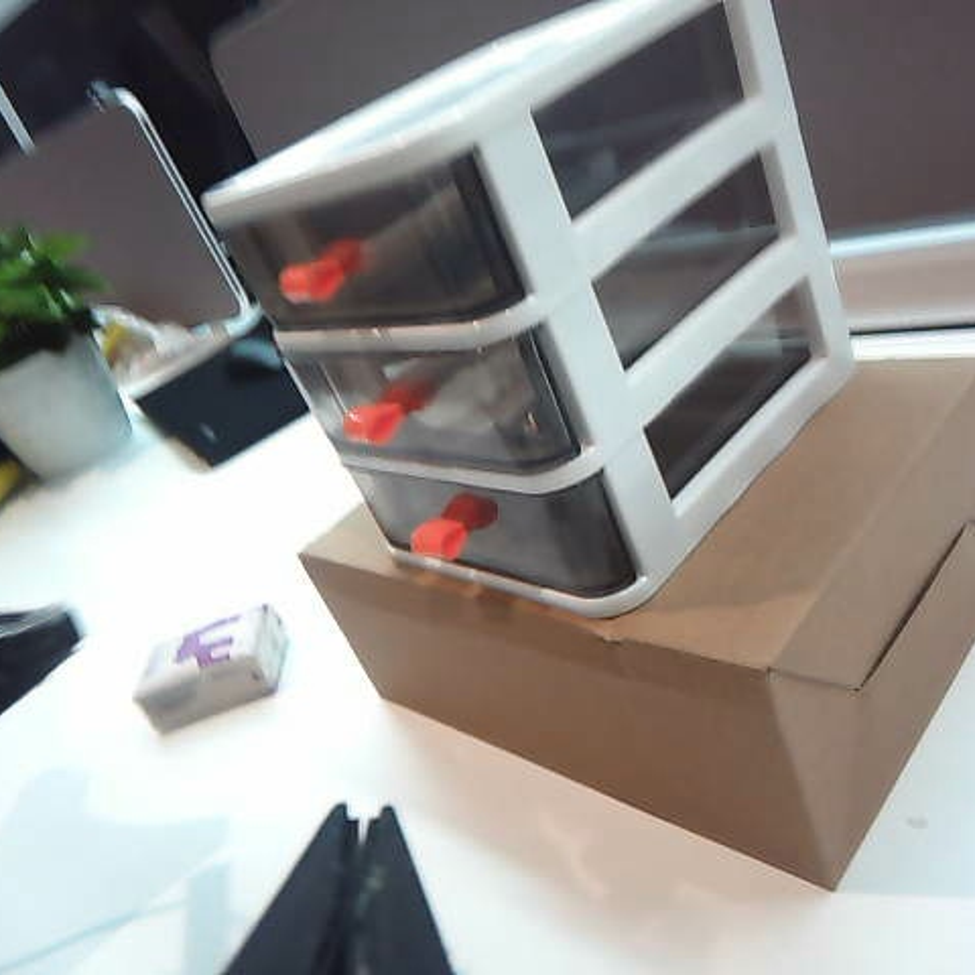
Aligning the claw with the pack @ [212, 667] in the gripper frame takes 13 centimeters to the left and 26 centimeters down.
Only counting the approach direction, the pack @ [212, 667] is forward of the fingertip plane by 31 centimeters.
